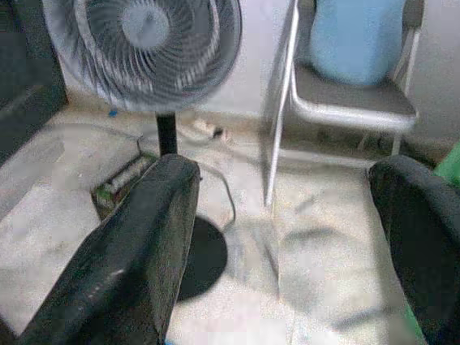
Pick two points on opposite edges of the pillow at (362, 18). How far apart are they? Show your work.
Physical span ≈ 25.7 cm
Edge pixels: (316, 15), (401, 22)
Span in the image = √((401 − 316)² + (22 − 15)²) = 85 px
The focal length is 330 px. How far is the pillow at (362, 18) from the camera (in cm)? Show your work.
Depth = focal length × physical span / span in the image = 330 × 25.7 / 85 = 99.8 cm
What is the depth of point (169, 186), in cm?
7.6
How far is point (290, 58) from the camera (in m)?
1.040
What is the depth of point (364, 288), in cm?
89.8
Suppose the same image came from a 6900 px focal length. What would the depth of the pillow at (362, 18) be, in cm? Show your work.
Depth = focal length × physical span / span in the image = 6900 × 25.7 / 85 = 2086.2 cm
